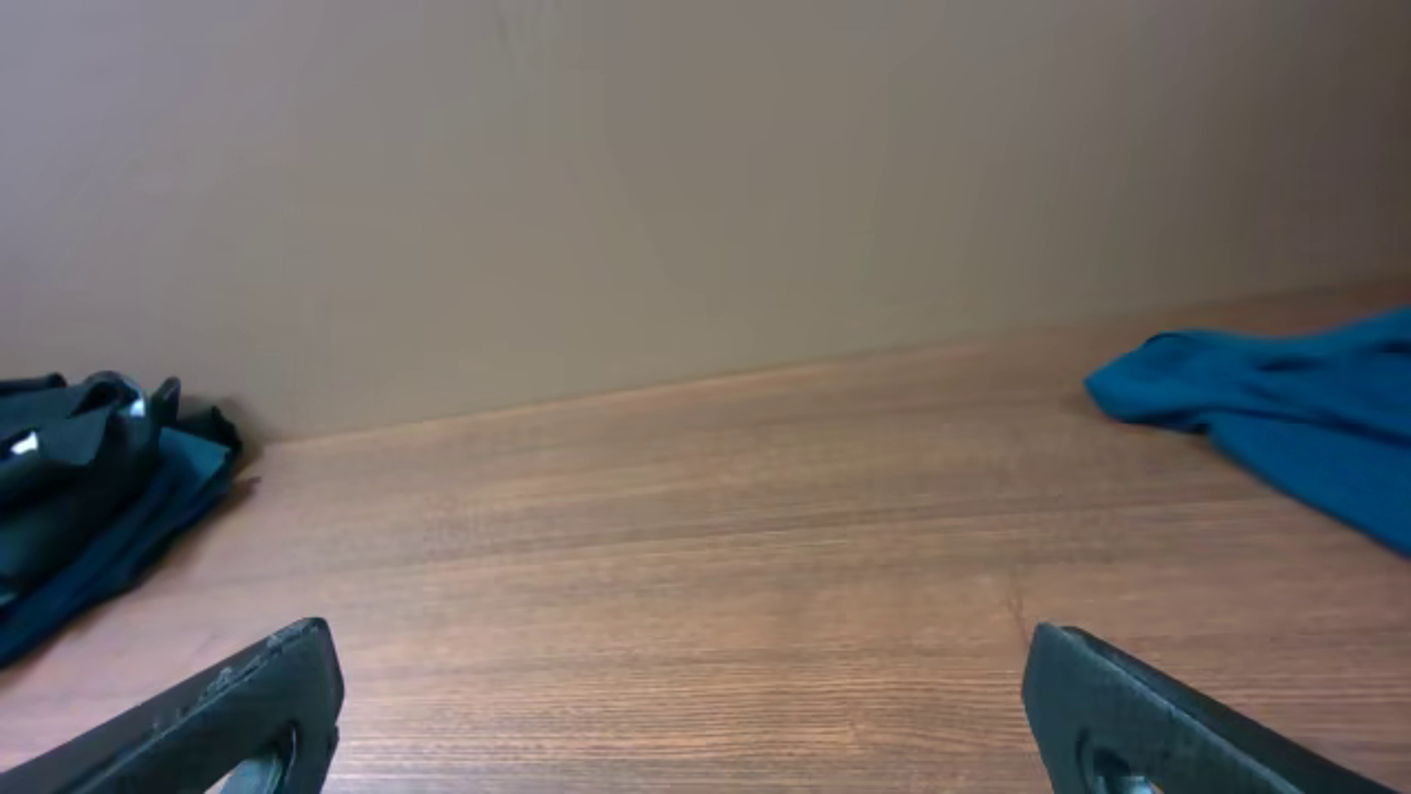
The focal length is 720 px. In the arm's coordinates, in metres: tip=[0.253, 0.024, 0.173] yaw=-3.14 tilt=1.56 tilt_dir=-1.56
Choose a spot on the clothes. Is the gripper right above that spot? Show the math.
Clothes: at (1301, 420)
Spot straight below the gripper: below the picture
Gap right in the picture ≈ 0.298 m
Gap up in the picture ≈ 0.277 m
Picture right, in the arm's axes = (cos(yaw), sin(yaw)) = (cos(-3.14), sin(-3.14)) = (-1.000, -0.002)
Picture up, in the arm's axes = (-sin(yaw), cos(yaw)) = (0.002, -1.000)
Move = gap right * picture right + gap up * picture up = 0.298 * (-1.000, -0.002) + 0.277 * (0.002, -1.000) = (-0.297, -0.278) m
Target = tip + move = (0.253, 0.024) + (-0.297, -0.278) = (-0.044, -0.254) m
Length of the move = sqrt((-0.297)^2 + (-0.278)^2) = 0.407 m
Lined up (within 0.02 m)? 0.407 >= 0.02, so no
